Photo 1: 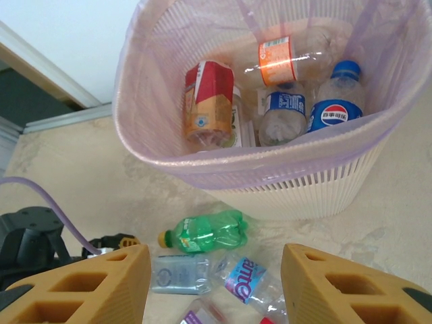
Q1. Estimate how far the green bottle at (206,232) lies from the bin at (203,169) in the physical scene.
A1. The distance is about 10.2 inches.

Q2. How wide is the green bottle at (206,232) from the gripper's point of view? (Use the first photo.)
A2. I'd put it at 2.4 inches.

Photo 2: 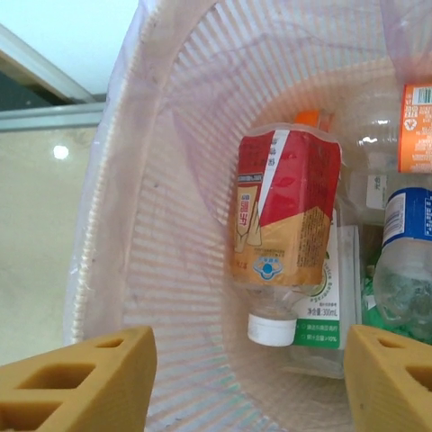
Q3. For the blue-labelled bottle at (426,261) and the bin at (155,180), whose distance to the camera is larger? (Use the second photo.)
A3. The blue-labelled bottle is deeper.

